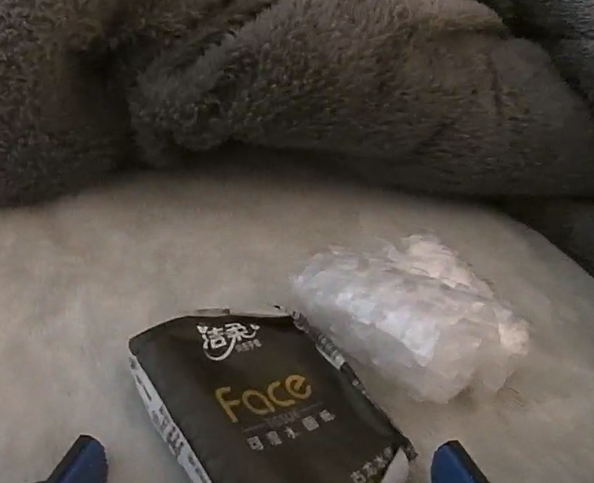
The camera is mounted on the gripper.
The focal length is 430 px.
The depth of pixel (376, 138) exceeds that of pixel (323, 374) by 0.061 m.
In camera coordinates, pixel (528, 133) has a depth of 0.199 m.
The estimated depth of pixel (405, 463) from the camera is 0.100 m.
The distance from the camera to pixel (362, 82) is 0.156 m.
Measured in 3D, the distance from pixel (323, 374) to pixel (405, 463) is 0.035 m.
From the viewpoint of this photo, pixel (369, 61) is 0.153 m away.
